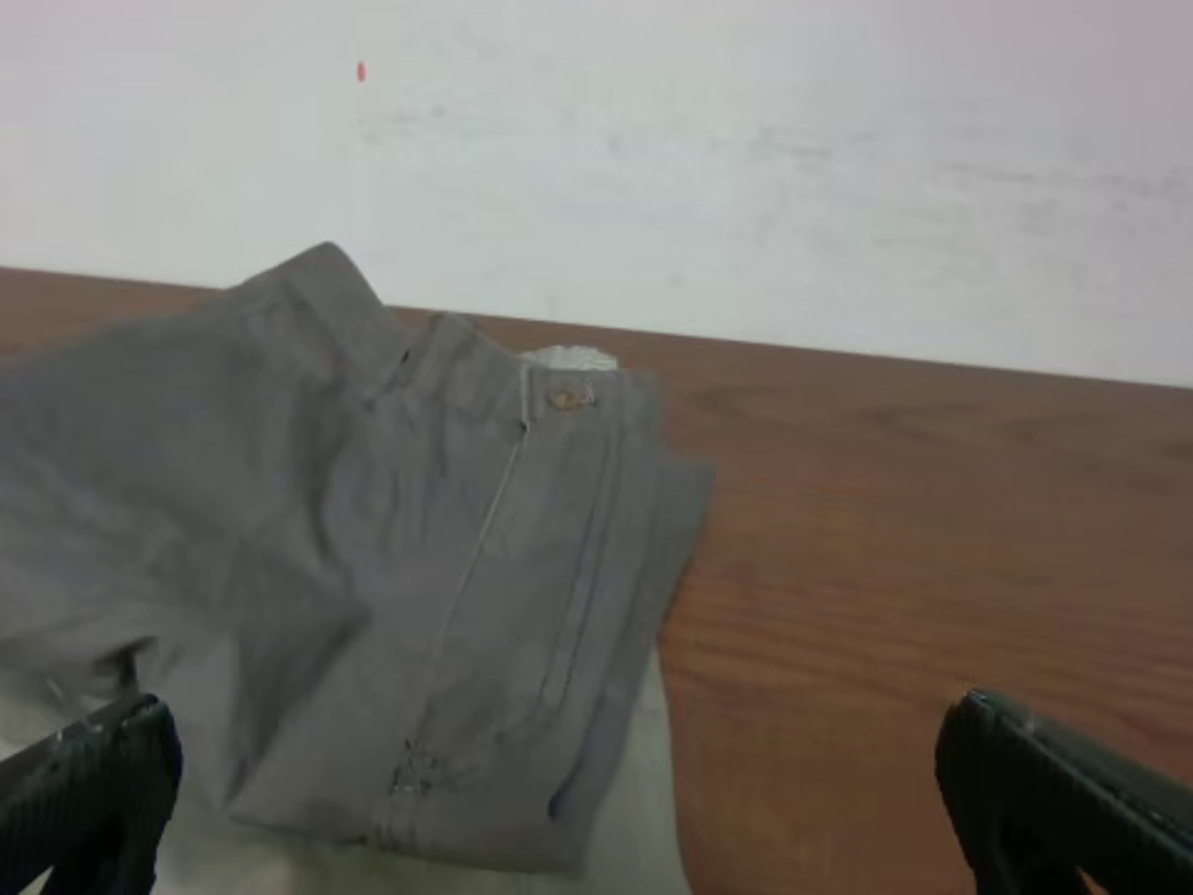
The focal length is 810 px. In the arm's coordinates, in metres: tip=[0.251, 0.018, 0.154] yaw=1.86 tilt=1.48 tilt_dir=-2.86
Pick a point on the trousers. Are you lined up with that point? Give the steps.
Trousers: at (267, 508)
Spot straight below the gripper: below the image
Offset right in the image ≈ -0.105 m
Offset up in the image ≈ 0.193 m
Image right, in the arm's axes = (cos(yaw), sin(yaw)) = (cos(1.86), sin(1.86)) = (-0.285, 0.958)
Image up, in the arm's axes = (-sin(yaw), cos(yaw)) = (-0.958, -0.285)
Move = offset right × image right + offset up × image up = -0.105 × (-0.285, 0.958) + 0.193 × (-0.958, -0.285) = (-0.155, -0.156) m
Target = tip + move = (0.251, 0.018) + (-0.155, -0.156) = (0.096, -0.138) m
Distance to move = √((-0.155)² + (-0.156)²) = 0.220 m
Lined up (within 0.02 m)? 0.220 ≥ 0.02, so no
